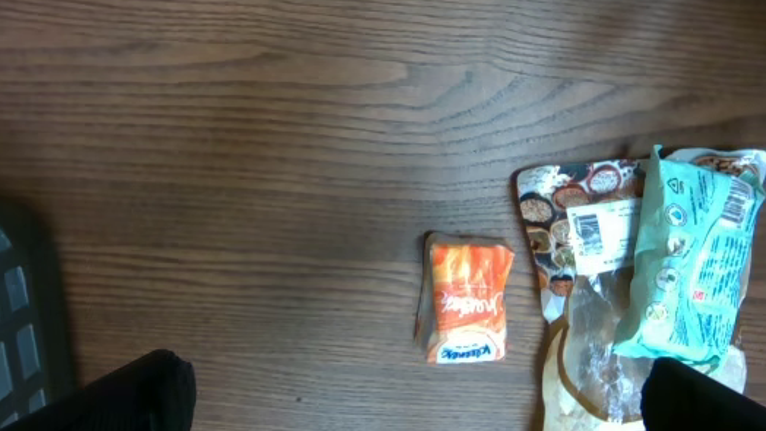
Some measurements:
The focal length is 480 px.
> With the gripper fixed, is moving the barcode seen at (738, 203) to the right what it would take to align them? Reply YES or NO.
NO
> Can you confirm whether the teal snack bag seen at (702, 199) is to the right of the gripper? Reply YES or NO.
YES
